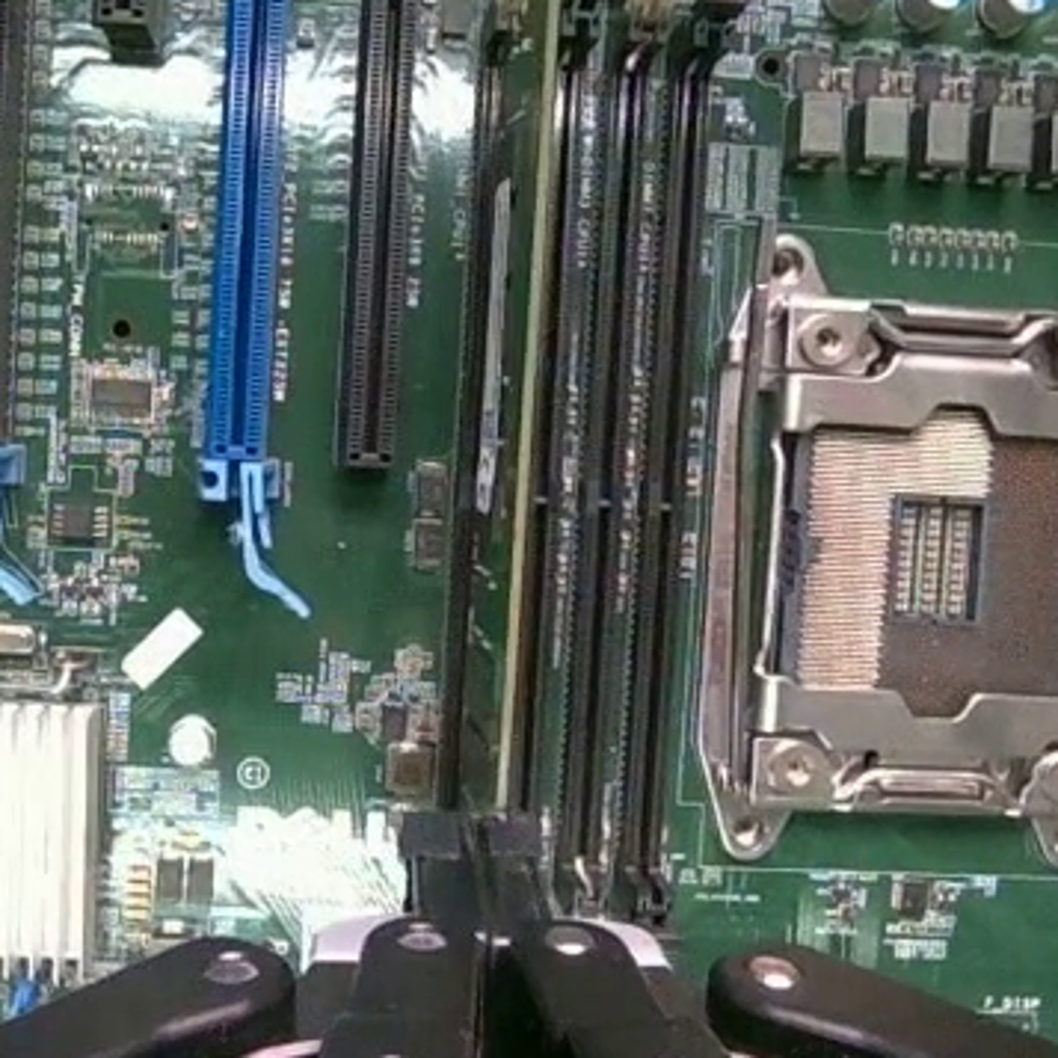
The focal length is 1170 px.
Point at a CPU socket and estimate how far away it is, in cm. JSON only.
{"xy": [932, 472], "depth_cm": 19.1}
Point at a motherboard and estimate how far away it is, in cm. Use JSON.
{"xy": [523, 285], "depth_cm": 18.4}
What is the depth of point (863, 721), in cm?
19.0
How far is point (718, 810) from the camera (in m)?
0.194
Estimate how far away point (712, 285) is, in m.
0.191
